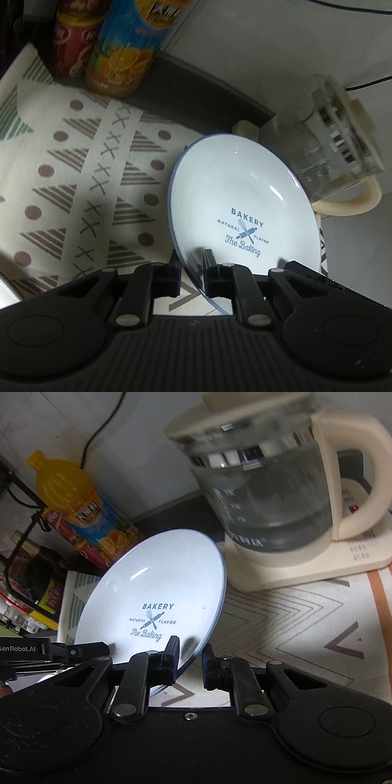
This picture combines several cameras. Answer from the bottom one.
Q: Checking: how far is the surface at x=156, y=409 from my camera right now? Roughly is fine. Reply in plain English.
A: The z-distance from the camera to the surface at x=156, y=409 is 0.25 m.
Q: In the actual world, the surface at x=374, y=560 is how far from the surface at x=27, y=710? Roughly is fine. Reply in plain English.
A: Straight-line distance, the surface at x=374, y=560 to the surface at x=27, y=710: 0.29 m.
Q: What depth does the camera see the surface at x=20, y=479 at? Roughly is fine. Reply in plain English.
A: The distance from the camera to the surface at x=20, y=479 is 0.32 m.
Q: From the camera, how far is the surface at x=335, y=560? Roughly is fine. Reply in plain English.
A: The range from the camera to the surface at x=335, y=560 is 0.21 m.
